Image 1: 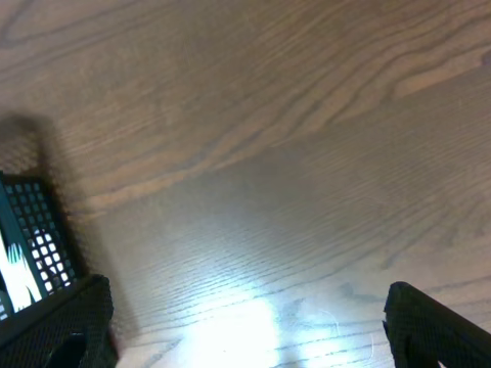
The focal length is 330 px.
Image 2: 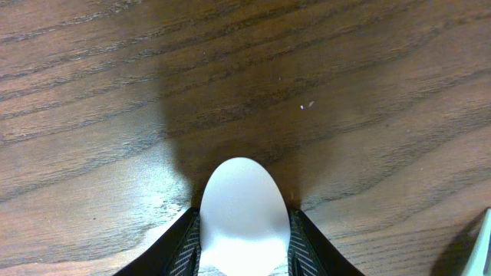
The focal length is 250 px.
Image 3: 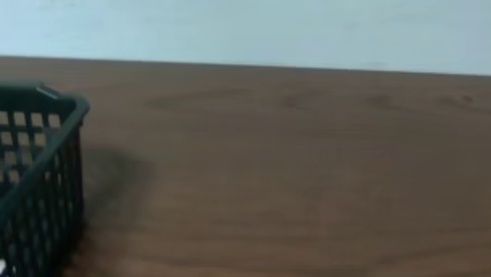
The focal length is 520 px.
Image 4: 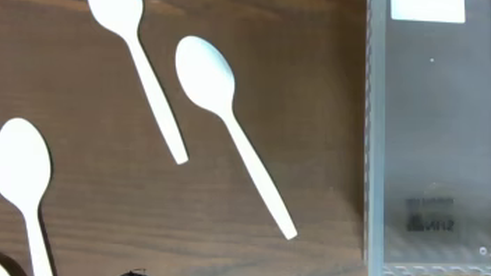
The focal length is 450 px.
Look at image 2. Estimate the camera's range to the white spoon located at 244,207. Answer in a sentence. Along the camera's viewing axis, the white spoon located at 244,207 is 8.6 cm out.
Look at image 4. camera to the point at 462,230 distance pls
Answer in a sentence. Along the camera's viewing axis, the point at 462,230 is 31.7 cm out.
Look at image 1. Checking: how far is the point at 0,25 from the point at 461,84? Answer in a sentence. distance from the point at 0,25 to the point at 461,84 is roughly 54.8 cm
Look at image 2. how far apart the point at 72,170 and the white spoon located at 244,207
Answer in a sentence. A string stretched from the point at 72,170 to the white spoon located at 244,207 would measure 6.3 cm.
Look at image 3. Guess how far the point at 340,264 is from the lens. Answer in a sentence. The z-distance from the camera to the point at 340,264 is 34.1 cm.
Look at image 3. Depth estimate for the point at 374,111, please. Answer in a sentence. From where the picture was taken, the point at 374,111 is about 52.6 cm away.
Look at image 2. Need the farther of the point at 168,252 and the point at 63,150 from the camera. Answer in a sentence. Between the point at 168,252 and the point at 63,150, the object deeper in the scene is the point at 63,150.
